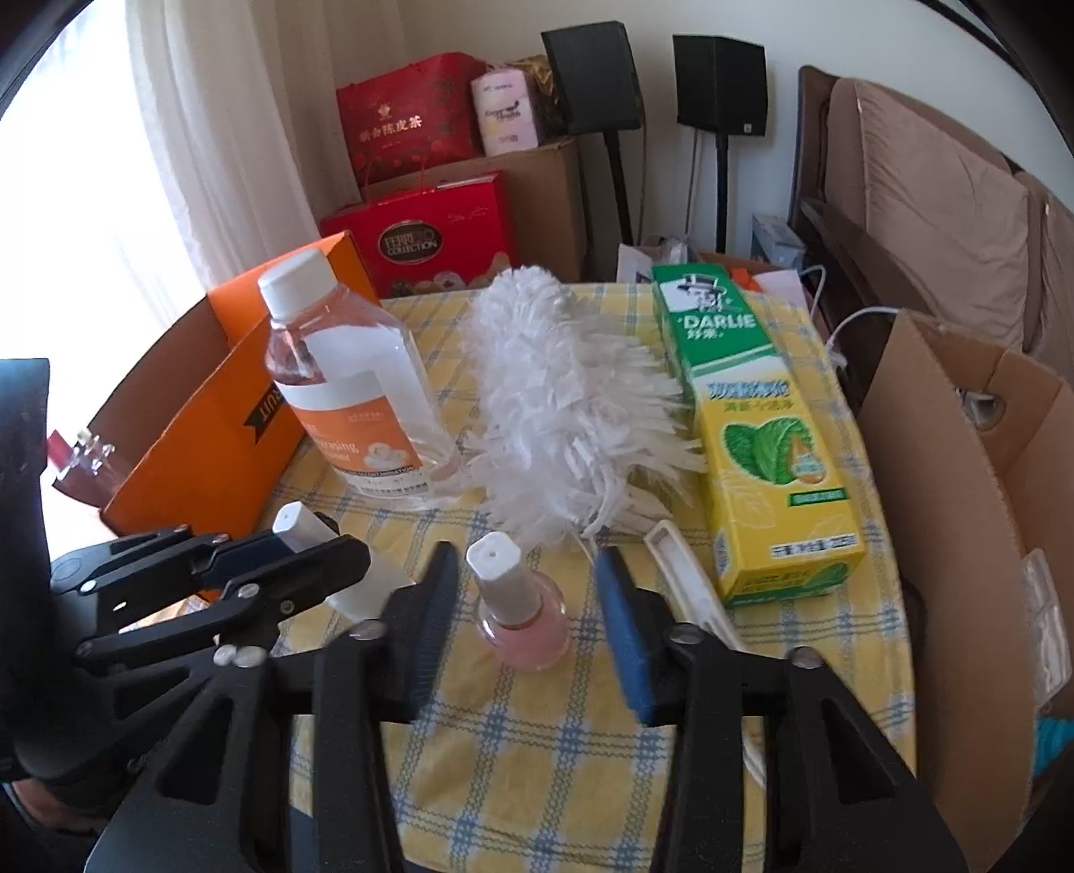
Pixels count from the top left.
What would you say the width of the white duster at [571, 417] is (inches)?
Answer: The true width of the white duster at [571, 417] is 3.7 inches.
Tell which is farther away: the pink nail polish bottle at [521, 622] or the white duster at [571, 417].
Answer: Seen from the camera, of the pink nail polish bottle at [521, 622] and the white duster at [571, 417] the further one is the white duster.
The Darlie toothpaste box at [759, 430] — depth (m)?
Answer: The Darlie toothpaste box at [759, 430] lies at roughly 0.155 metres from the camera.
